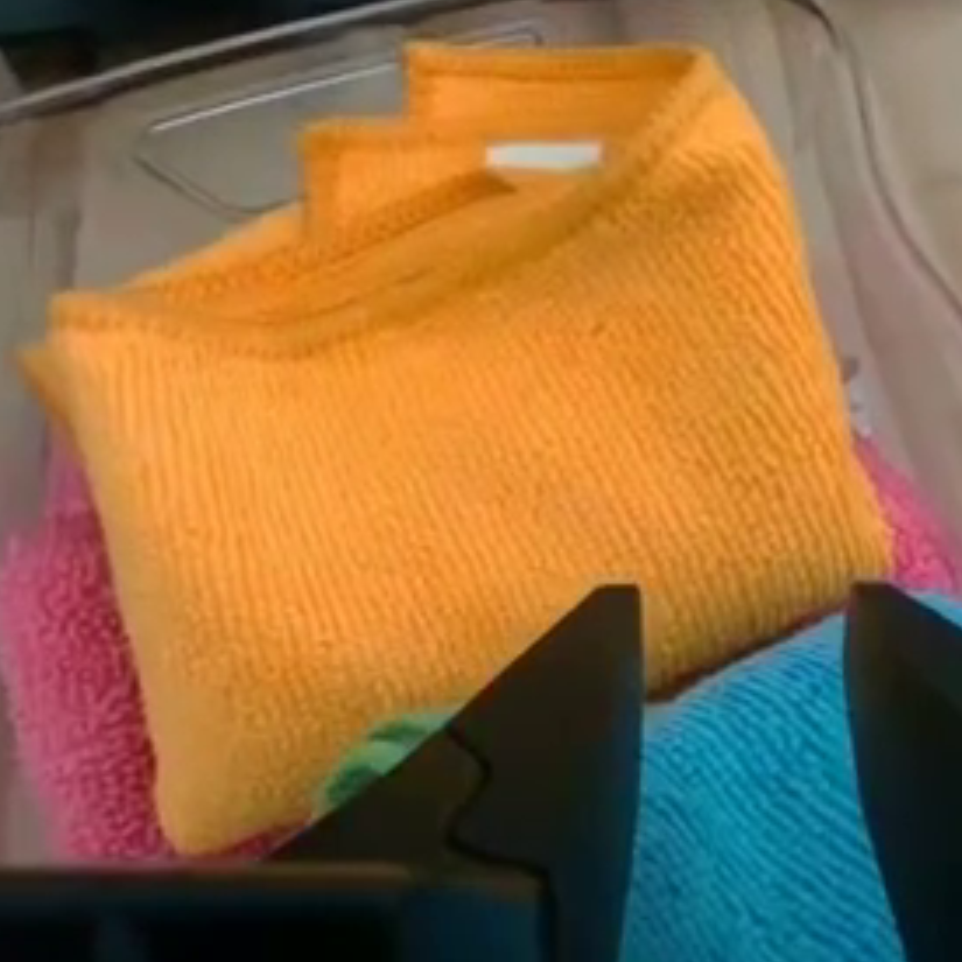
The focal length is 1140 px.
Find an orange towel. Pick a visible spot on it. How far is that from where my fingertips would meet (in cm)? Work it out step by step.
Where the fingertips would meet: pixel (761, 628), depth ≈ 10.9 cm
Orange towel: pixel (456, 407), depth ≈ 16.9 cm
Ahead = object depth - fingertip depth = 16.9 - 10.9 = 6.0 cm
Right of the fingertips ≈ -3.9 cm
Down from the fingertips ≈ -2.2 cm
Distance = √(ahead² + right² + down²) = √(6.0² + (-3.9)² + (-2.2)²) = 7.5 cm
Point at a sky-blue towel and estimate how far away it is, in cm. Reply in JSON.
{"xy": [767, 851], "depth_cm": 13.7}
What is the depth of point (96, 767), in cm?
17.0
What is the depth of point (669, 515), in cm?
16.2
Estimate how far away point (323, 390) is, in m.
0.169
